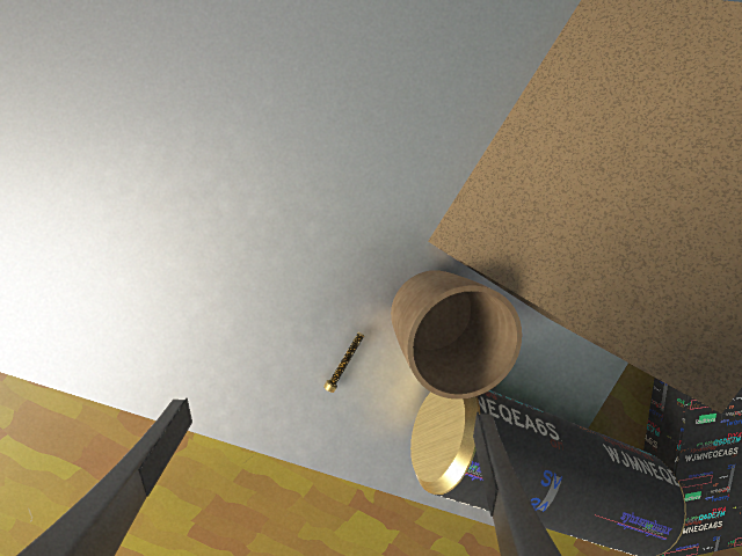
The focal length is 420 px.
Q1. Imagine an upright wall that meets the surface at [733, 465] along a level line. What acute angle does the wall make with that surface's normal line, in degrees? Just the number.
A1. 0

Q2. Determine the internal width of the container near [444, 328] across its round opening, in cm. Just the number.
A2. 4

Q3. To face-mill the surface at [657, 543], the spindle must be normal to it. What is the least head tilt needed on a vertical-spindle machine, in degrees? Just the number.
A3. 12

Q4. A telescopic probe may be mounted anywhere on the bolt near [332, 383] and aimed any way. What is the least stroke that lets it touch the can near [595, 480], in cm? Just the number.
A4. 4

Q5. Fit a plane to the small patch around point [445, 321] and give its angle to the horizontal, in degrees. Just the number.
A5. 0

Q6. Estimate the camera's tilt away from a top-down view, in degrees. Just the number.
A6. 17

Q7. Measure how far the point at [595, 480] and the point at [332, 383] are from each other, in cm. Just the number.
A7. 13

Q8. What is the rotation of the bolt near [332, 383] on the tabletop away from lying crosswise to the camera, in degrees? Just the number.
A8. 60

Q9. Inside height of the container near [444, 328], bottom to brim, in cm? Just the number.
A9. 4

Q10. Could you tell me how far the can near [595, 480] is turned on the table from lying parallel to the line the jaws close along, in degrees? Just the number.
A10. 25

